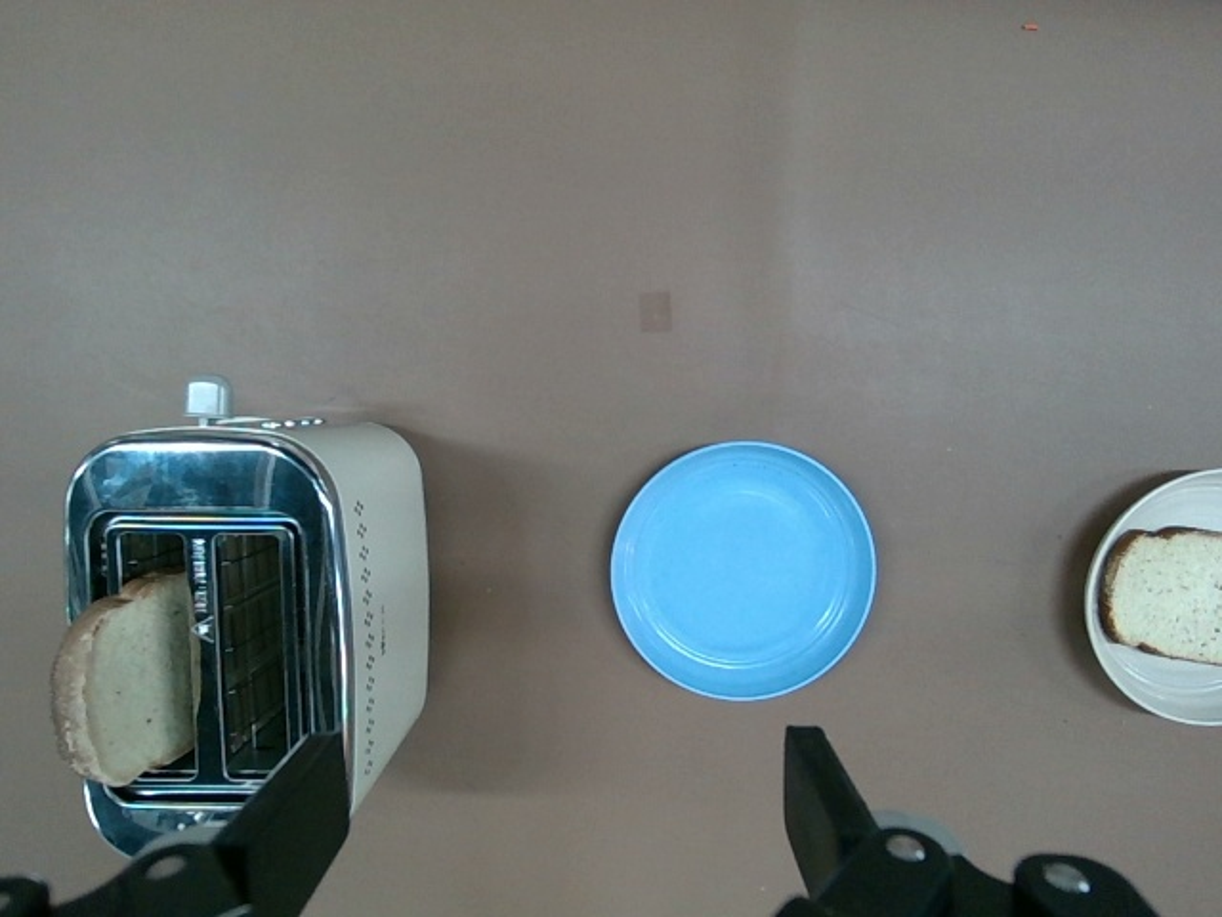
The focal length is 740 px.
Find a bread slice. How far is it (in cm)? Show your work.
Location: (125, 673)
Edge pixels: (120, 592), (131, 781)
Size in the image = sqrt((131 - 120)^2 + (781 - 592)^2) = 189 px
True size: about 9.8 cm
Depth = focal length * true size / size in the image = 740 * 9.8 / 189 = 38.4 cm
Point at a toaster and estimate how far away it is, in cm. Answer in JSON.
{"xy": [291, 520], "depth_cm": 39.2}
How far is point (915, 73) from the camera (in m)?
0.538
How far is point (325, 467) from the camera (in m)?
0.403
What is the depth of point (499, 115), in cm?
54.3
